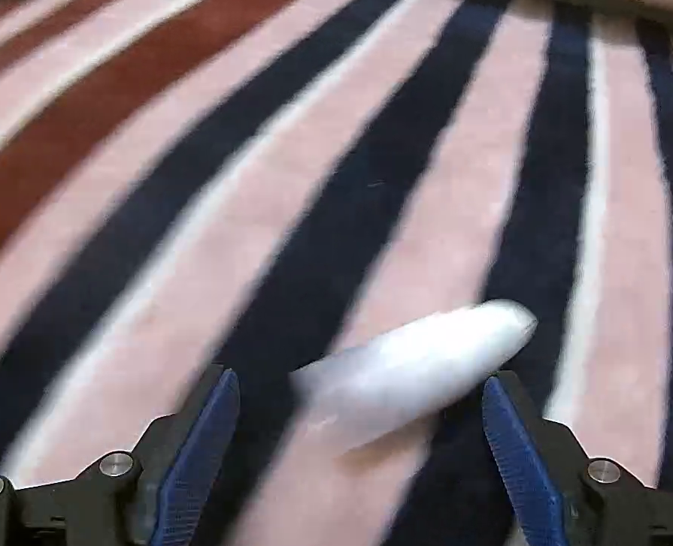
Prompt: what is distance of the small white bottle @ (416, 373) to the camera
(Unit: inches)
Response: 4.5 inches

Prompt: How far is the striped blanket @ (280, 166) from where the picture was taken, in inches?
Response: 7.0 inches

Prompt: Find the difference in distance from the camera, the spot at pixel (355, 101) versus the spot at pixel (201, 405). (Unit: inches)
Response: 4.3 inches

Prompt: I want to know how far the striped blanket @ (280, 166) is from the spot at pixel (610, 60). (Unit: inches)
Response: 9.3 inches

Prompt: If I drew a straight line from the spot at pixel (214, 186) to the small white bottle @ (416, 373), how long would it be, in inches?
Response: 4.2 inches

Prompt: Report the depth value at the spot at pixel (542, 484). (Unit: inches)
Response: 2.8 inches

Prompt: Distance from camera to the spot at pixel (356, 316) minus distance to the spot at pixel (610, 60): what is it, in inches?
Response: -4.1 inches

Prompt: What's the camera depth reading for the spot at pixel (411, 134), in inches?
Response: 7.4 inches

